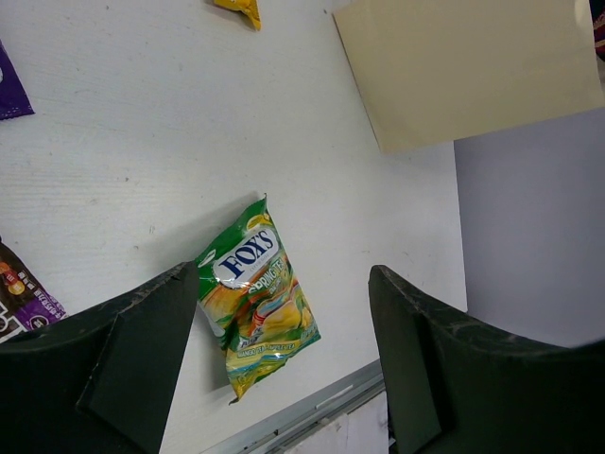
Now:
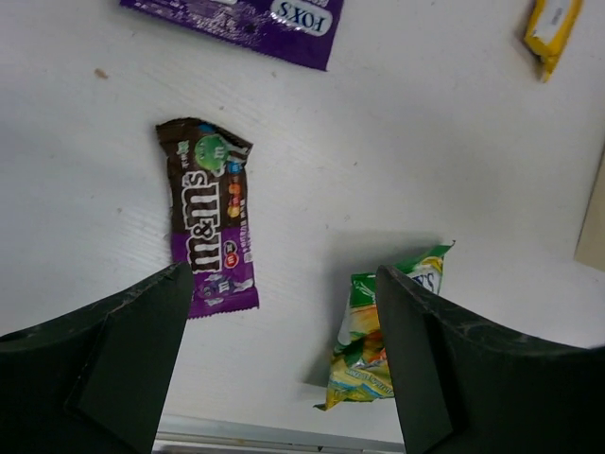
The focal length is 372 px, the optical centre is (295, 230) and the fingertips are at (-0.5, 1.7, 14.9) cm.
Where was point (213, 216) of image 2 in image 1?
out of view
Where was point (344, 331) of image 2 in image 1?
[212, 324]
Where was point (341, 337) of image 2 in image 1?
[215, 330]
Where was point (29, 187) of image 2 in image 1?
out of view
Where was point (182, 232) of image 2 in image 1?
out of view
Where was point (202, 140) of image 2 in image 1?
out of view
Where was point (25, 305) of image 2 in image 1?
out of view
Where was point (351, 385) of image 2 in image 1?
[250, 364]
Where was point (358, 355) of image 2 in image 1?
[237, 336]
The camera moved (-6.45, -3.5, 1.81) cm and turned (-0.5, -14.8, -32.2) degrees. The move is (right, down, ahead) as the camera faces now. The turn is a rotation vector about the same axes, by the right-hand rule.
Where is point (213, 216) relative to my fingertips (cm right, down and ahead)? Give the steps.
Match in image 1: out of view, so can't triangulate
Depth by eye ≈ 24.5 cm
Right of the camera = (x − centre x) × depth ÷ focal length = (213 − 295) × 24.5 ÷ 372 = -5.4 cm
Down from the camera = (y − centre y) × depth ÷ focal length = (216 − 230) × 24.5 ÷ 372 = -0.9 cm
From the fingertips = (right, down, depth) − fingertips = (-5.4, -0.9, 24.5) − (-0.5, 1.7, 14.9) = (-4.9, -2.6, 9.6) cm
Is that point where the fingertips would close? no
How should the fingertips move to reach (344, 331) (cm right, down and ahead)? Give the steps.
Match in image 1: (212, 324)
Lens distortion: small
Without the rotation = (212, 324) rotated by (0.5, 14.8, 32.2) degrees = (270, 287)
Disparity in x = 270 − 344 = -74 px
Pixels from centre = 270 − 295 = -25 px
Depth = (focal length × move right − pixels from centre × move ahead) ÷ disparity = (372 × (-6.45) − (-25) × 1.81) ÷ (-74) = (-2399.4 − (-45.25)) ÷ (-74) = -2354.15 ÷ (-74) = 31.8 cm
Right of the camera = (x − centre x) × depth ÷ focal length = (344 − 295) × 31.8 ÷ 372 = 4.2 cm
Down from the camera = (y − centre y) × depth ÷ focal length = (331 − 230) × 31.8 ÷ 372 = 8.6 cm
From the fingertips = (right, down, depth) − fingertips = (4.2, 8.6, 31.8) − (-0.5, 1.7, 14.9) = (4.7, 6.9, 16.9) cm
Is that point where the fingertips would close? no
